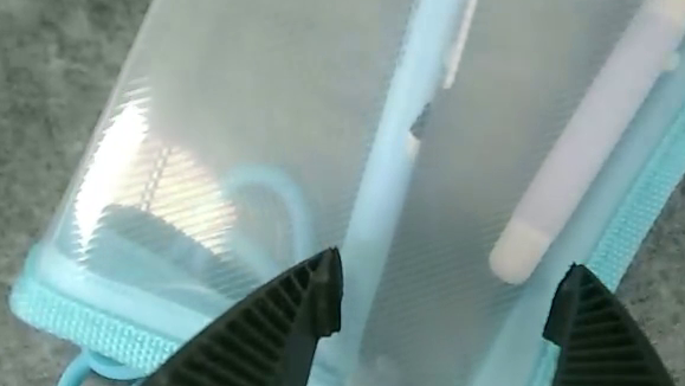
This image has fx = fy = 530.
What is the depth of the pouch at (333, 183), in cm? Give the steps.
Real span ≈ 15.8 cm
Endpoints: (70, 183), (676, 183)
Span in pixels = 676 - 70 = 606 px
Distance = focal length * real span / span in pixels = 530 * 15.8 / 606 = 13.8 cm
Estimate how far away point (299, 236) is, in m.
0.14
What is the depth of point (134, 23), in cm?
12.7
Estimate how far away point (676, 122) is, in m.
0.14
